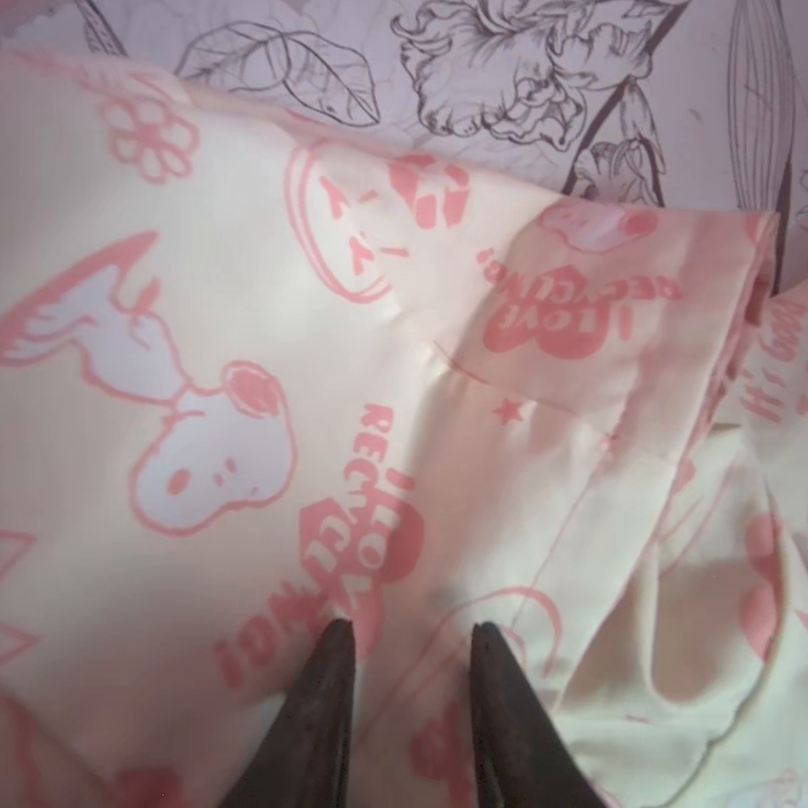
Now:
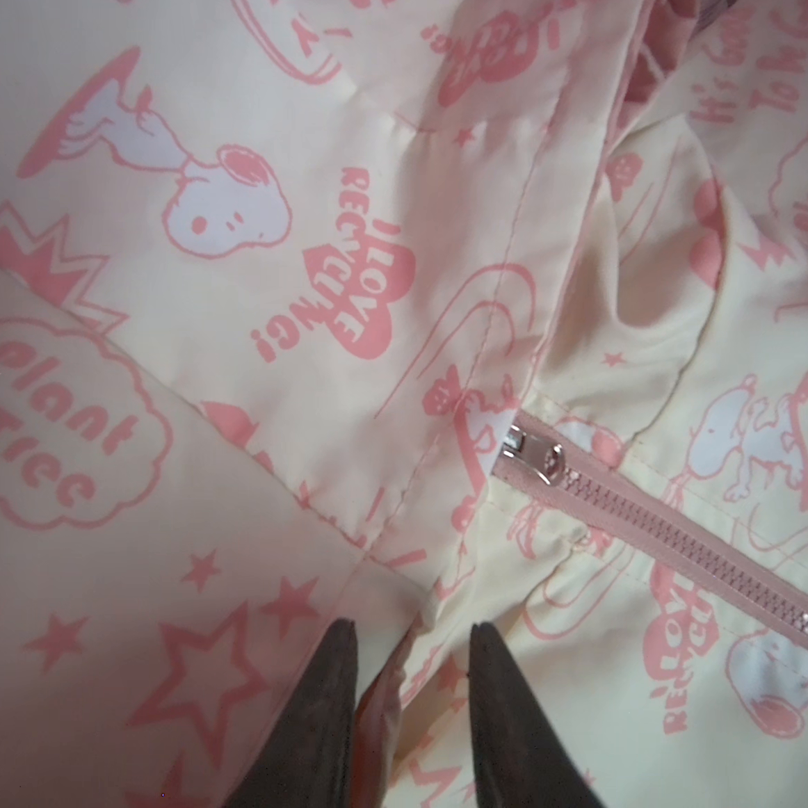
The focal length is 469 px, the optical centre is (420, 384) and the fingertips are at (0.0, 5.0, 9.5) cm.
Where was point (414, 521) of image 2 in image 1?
out of view
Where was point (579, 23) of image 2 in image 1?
[656, 320]
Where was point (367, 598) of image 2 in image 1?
out of view
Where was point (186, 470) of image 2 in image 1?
out of view
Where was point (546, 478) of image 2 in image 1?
out of view
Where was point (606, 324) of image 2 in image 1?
[636, 685]
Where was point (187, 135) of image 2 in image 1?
[191, 351]
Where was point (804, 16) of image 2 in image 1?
out of view
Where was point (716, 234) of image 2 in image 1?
[771, 588]
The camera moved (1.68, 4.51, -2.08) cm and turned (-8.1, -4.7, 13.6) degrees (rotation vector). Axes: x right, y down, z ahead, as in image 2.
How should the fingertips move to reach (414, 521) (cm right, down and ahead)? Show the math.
In image 1: out of view, so can't triangulate
Estimated depth ~ 10.7 cm
Right of the camera ~ -0.1 cm
Down from the camera ~ 2.9 cm
Offset = (right, down, depth) - fingertips = (-0.1, 2.9, 10.7) - (0.0, 5.0, 9.5) = (-0.1, -2.1, 1.2) cm
Between the fingers? no
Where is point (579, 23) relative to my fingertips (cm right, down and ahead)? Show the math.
In image 1: (656, 320)
Lens distortion: small, but non-square pixels can throw off triangulation
Estimated depth ~ 11.5 cm
Right of the camera ~ 3.9 cm
Down from the camera ~ -8.3 cm
Offset = (right, down, depth) - fingertips = (3.9, -8.3, 11.5) - (0.0, 5.0, 9.5) = (3.9, -13.3, 2.0) cm
Between the fingers? no
